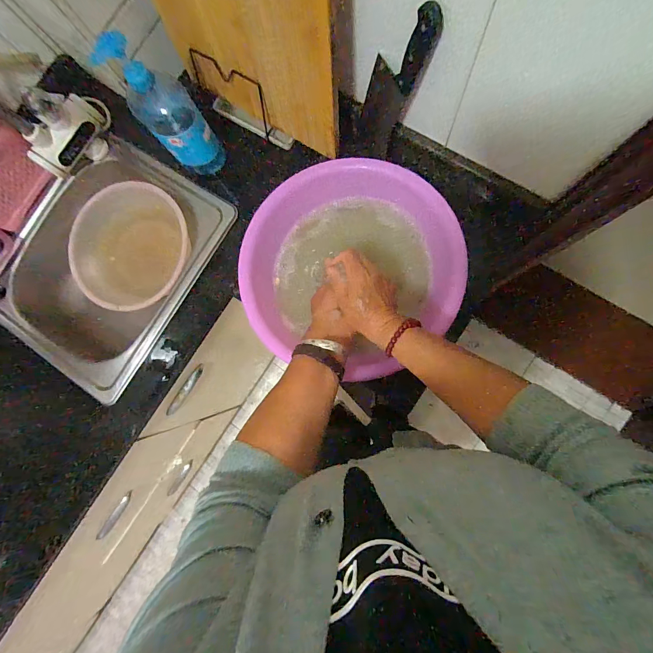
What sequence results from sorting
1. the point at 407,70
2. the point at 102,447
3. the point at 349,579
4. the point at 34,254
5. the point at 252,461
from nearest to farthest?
the point at 349,579, the point at 252,461, the point at 407,70, the point at 102,447, the point at 34,254

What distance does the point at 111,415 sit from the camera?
0.61 meters

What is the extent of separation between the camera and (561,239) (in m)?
0.51

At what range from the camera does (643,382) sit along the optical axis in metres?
0.44

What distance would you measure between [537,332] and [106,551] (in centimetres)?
106.2

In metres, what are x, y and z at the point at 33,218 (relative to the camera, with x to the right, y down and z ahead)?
(-0.591, -0.219, 0.686)

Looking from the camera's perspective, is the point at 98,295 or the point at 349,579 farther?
the point at 98,295

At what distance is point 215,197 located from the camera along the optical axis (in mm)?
634

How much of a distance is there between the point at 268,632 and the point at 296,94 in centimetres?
60.7

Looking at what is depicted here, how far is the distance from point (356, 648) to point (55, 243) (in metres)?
0.91

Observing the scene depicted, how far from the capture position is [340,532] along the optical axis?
8.31 inches

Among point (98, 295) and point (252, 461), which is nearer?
point (252, 461)

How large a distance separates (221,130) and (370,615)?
0.74 m

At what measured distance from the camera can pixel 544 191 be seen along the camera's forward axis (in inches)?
19.68

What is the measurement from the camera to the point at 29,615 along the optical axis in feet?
2.18

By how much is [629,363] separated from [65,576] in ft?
3.63

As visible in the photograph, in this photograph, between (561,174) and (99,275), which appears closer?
(561,174)

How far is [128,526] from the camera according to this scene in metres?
0.86

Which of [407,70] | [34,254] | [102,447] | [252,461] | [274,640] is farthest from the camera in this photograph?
[34,254]

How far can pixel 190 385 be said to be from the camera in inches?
28.40

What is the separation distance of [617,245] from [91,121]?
863mm

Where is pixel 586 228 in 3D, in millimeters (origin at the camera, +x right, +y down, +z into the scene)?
(364, -138, 477)

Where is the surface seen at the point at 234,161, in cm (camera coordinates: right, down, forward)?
(-18.1, -32.4, 66.7)
